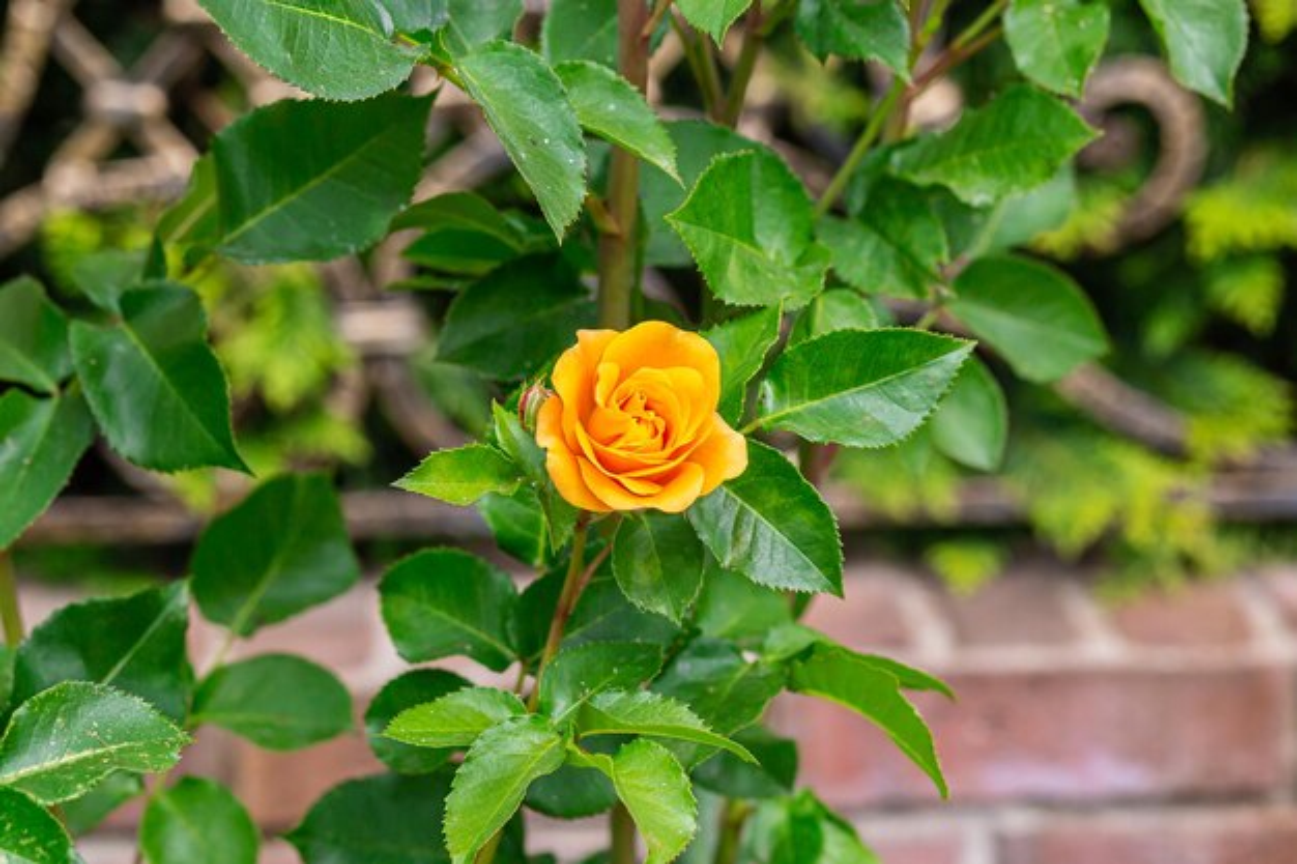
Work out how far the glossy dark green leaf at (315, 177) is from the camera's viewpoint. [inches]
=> 29.8 in, roughly.
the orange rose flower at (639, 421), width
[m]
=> My estimate is 0.054 m.
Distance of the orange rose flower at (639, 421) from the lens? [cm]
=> 62.5 cm or so.
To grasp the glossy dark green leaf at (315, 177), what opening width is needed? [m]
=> About 0.052 m, judging by the image.
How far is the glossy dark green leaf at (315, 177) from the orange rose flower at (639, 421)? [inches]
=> About 7.3 in apart.
